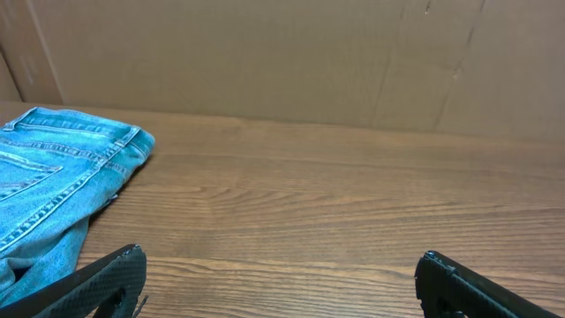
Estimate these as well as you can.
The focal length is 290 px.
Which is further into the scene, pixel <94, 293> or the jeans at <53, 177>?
the jeans at <53, 177>
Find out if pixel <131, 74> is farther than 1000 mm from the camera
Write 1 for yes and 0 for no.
0
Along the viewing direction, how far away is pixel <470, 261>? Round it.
~32 cm
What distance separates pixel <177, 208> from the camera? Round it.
~35 cm
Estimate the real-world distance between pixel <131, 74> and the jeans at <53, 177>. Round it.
~31 cm
